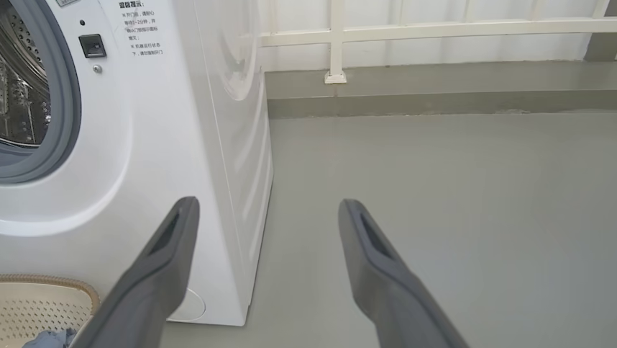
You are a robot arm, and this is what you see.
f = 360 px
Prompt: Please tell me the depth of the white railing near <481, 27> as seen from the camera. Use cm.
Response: 107.7 centimetres

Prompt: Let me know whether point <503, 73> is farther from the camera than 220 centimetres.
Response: no

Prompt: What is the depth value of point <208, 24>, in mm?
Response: 346 millimetres

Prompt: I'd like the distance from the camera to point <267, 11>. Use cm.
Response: 103.2 centimetres

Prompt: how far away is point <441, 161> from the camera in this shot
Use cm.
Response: 90.4 centimetres

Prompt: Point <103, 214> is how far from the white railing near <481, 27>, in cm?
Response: 111.6 centimetres

